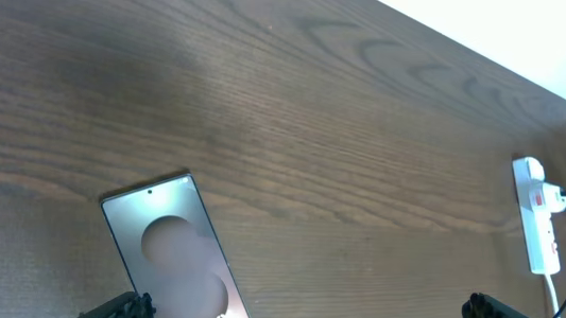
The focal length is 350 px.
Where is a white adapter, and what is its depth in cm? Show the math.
Position in the image: (543, 201)
Opposite edges: (535, 158), (555, 272)
Span in pixels = sqrt((555 - 535)^2 + (272 - 158)^2) = 116 px
Actual span ≈ 20.3 cm
Depth = focal length * actual span / span in pixels = 350 * 20.3 / 116 = 61.2 cm
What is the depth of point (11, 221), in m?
0.245
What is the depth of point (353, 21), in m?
0.487
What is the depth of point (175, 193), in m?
0.298
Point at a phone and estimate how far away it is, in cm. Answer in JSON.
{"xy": [155, 213], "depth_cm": 28.7}
